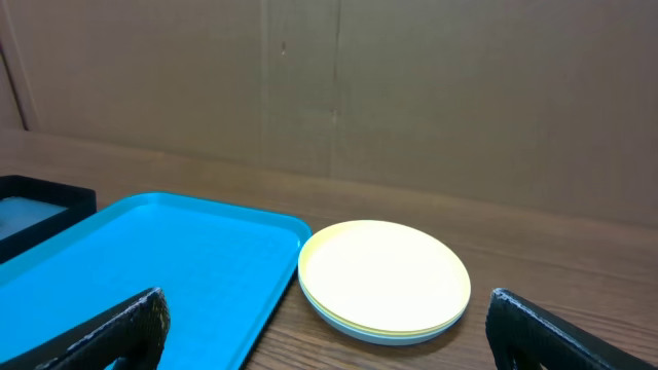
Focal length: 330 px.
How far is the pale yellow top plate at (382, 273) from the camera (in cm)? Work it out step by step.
True span ≈ 17.9 cm
Edge pixels: (300, 276), (467, 276)
Span in pixels = 467 - 300 = 167 px
Distance = focal length · true span / span in pixels = 330 · 17.9 / 167 = 35.4 cm
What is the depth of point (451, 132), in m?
0.57
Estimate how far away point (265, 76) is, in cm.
62.8
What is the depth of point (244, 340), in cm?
30.0
